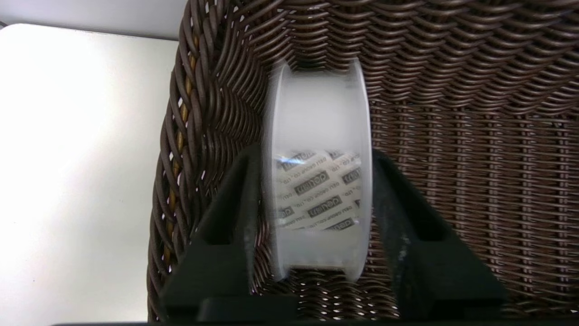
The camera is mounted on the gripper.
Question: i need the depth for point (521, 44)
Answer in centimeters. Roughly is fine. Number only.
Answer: 15

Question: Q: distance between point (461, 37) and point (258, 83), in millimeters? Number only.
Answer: 111

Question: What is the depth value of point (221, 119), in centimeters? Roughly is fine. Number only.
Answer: 14

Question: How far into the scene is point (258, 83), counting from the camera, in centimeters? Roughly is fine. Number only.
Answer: 17

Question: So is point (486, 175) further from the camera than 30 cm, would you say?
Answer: No

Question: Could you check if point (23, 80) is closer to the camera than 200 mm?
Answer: No

